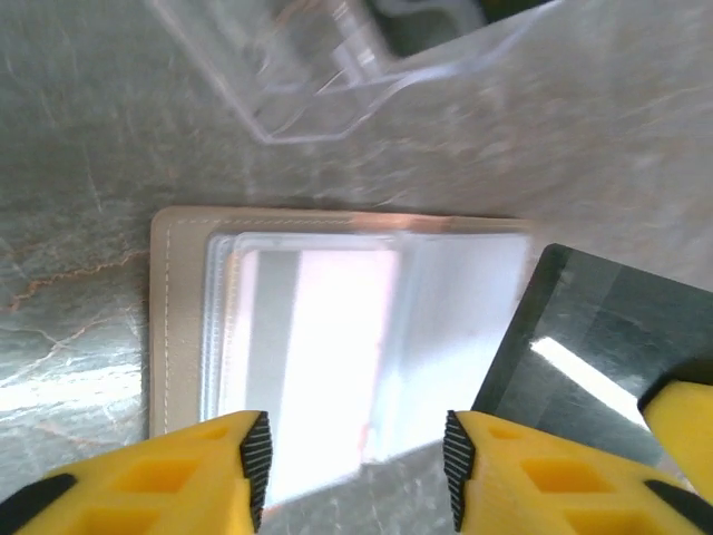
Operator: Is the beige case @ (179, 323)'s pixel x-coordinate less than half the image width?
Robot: yes
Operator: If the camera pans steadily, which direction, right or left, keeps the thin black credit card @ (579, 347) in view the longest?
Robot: right
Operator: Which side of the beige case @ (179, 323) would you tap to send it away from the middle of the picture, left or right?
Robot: right
